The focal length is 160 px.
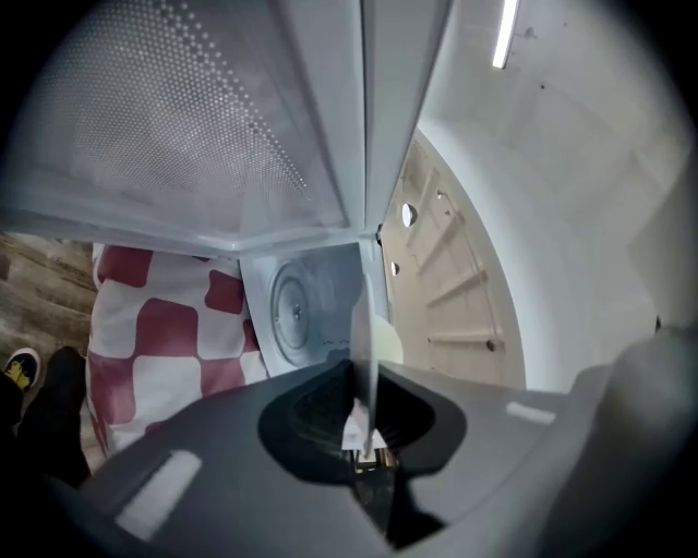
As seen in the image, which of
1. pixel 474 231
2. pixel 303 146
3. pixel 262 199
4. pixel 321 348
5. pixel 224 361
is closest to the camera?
pixel 303 146

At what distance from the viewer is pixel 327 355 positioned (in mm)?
438

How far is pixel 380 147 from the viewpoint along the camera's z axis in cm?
7.1

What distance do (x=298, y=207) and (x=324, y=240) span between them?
9.2 centimetres

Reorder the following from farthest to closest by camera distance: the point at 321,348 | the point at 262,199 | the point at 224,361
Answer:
the point at 321,348 > the point at 224,361 > the point at 262,199

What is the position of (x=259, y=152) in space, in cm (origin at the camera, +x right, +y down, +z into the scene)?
(-4.7, -6.5, 6.5)

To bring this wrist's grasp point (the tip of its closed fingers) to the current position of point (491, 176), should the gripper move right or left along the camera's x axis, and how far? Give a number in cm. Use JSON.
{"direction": "right", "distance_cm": 173.9}

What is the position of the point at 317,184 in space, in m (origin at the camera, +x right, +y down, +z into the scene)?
(-0.024, -0.067, 0.105)

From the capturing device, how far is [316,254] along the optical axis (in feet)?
1.662

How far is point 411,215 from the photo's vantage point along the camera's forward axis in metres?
3.135

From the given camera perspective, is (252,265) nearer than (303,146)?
No

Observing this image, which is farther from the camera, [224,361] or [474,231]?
[474,231]

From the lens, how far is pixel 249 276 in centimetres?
25.7

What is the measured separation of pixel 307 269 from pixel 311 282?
1.77 inches

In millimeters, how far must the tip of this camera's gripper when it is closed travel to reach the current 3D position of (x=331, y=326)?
445

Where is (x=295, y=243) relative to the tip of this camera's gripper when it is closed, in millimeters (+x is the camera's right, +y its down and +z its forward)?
(-88, -104, 113)

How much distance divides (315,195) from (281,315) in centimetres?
26.6

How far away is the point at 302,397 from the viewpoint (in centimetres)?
6.2

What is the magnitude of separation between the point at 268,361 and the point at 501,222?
205.6cm

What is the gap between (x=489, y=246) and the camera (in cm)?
123.3

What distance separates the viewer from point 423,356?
4965 millimetres

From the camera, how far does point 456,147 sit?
169.5 cm

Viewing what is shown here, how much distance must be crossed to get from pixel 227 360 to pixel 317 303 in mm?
336

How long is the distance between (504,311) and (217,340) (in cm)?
178.1

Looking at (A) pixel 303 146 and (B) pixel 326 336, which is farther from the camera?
(B) pixel 326 336

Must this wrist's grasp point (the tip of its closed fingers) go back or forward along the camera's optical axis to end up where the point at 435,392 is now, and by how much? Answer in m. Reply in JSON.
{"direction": "back", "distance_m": 0.052}

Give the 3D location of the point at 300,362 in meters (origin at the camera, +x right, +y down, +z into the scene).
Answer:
(-0.119, 0.194, 0.349)
